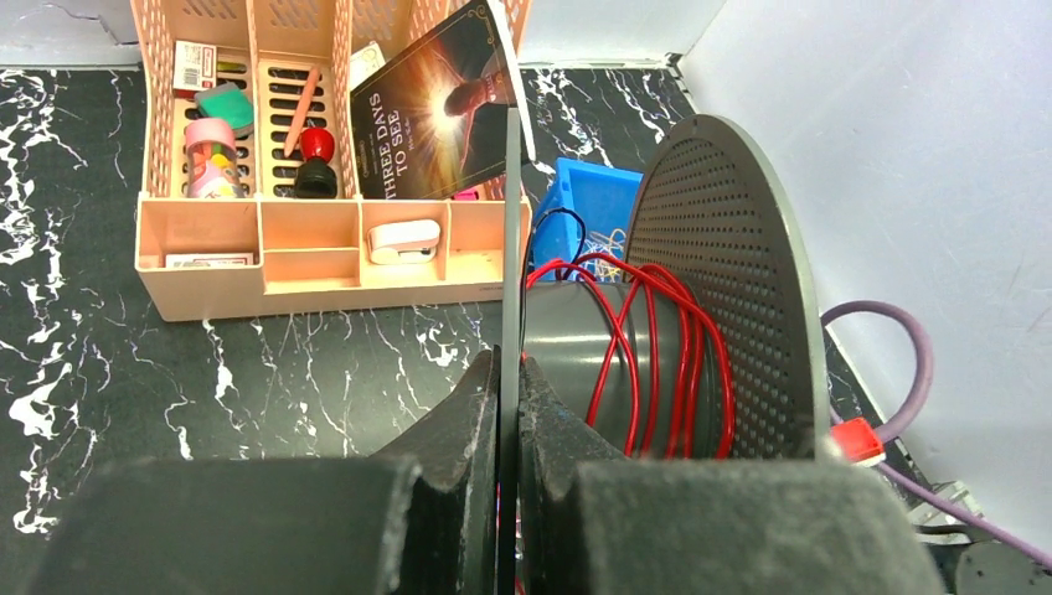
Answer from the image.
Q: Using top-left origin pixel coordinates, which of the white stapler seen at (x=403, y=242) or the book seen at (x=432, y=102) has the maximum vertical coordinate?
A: the white stapler
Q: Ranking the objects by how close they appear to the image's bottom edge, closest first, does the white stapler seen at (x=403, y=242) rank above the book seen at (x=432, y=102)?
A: yes
